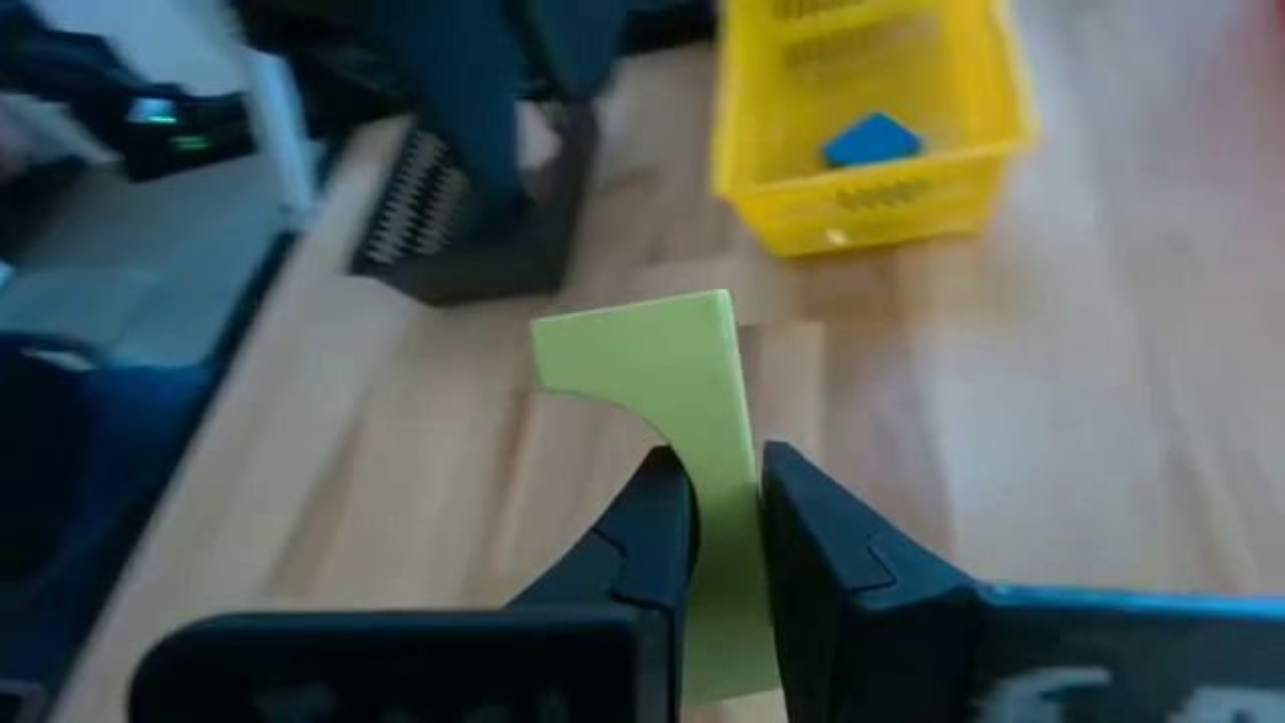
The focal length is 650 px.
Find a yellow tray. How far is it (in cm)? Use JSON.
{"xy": [868, 211], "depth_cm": 26.0}
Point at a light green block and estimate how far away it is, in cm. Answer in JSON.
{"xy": [653, 362], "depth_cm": 9.3}
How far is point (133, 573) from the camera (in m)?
0.35
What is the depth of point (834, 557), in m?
0.07
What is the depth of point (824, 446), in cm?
24.8
